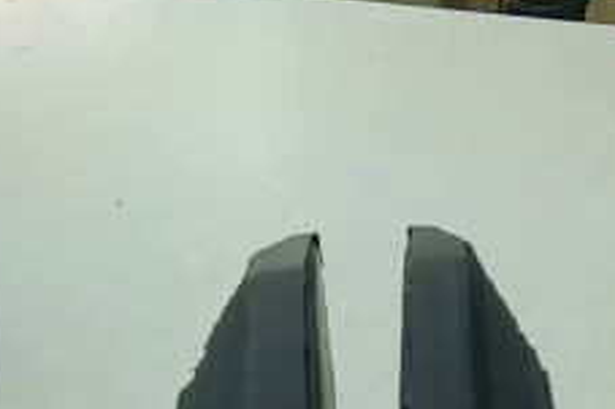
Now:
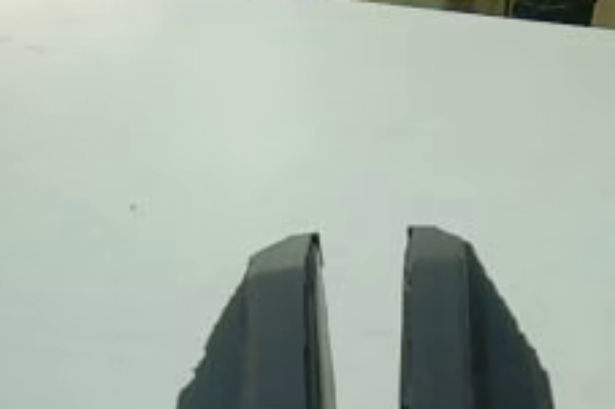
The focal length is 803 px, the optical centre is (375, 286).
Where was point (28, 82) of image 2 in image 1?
[16, 82]
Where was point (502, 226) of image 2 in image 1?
[492, 217]
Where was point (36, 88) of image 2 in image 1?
[24, 87]
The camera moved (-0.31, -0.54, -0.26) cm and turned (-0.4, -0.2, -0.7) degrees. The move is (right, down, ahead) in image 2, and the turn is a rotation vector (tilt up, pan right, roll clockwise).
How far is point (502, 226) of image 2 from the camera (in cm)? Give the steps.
In image 1: (492, 217)
Lens distortion: small
Corrected for the turn = (492, 217) rotated by (0.4, 0.2, 0.7) degrees = (496, 213)
Disparity in y = 213 - 226 = -13 px
Pixels from centre = 213 - 286 = -73 px
Depth = (focal length * move down - pixels from centre * move ahead) / disparity = (803 * (-0.54) - (-73) * (-0.26)) / (-13) = (-433.62 - 18.98) / (-13) = -452.6 / (-13) = 34.8 cm
